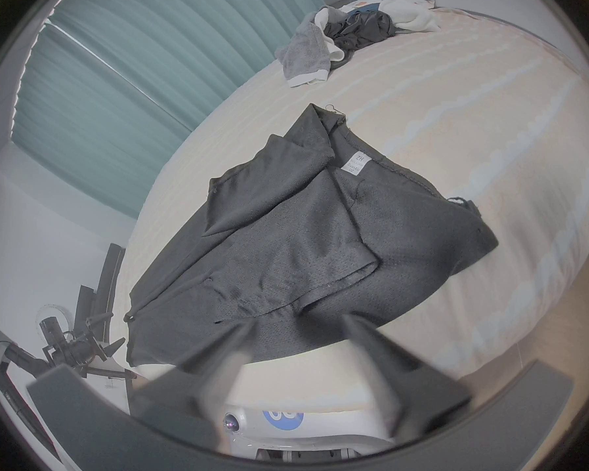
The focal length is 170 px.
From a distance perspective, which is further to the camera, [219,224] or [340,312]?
[219,224]

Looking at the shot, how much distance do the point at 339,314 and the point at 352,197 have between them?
81 mm

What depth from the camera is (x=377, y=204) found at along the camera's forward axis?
0.105 meters

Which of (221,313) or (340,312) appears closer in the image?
(340,312)

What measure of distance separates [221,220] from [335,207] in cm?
13.9

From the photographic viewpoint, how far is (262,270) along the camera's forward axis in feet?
0.435

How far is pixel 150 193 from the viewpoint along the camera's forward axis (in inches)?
39.34

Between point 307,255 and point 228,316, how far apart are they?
85 mm

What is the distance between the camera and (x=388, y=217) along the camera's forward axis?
0.321 feet

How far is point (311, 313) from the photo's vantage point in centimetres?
10.4

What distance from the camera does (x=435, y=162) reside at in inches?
3.97

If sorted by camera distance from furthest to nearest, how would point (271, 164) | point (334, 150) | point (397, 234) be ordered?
point (271, 164)
point (334, 150)
point (397, 234)

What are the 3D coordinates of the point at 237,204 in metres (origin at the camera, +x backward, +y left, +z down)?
(-0.198, 0.069, -0.037)

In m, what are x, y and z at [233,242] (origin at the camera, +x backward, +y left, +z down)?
(-0.186, 0.068, 0.009)

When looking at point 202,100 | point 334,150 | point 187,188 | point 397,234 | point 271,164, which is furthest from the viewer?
point 202,100

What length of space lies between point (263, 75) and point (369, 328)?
38.11 inches

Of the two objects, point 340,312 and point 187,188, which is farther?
point 187,188

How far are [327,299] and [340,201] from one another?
69 millimetres

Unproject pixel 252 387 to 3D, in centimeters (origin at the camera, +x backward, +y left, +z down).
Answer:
(-11.3, 3.5, 12.9)

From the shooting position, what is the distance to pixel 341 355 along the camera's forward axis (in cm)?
9.2

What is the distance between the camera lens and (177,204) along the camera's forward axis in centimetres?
39.1

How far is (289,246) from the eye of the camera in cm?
12.3

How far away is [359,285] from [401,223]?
0.045 metres
